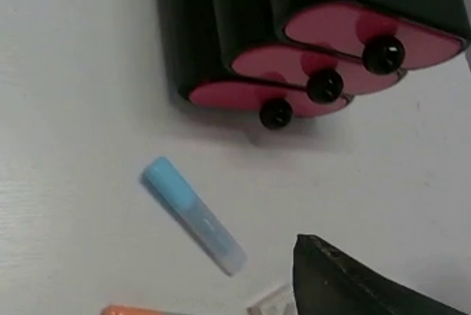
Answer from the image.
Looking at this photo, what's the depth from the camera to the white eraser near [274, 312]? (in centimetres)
47.3 cm from the camera.
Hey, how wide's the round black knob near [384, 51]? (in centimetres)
About 3.1 cm.
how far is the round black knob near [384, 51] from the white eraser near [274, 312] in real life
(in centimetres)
22.8 cm
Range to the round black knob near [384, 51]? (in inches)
Around 16.0 in.
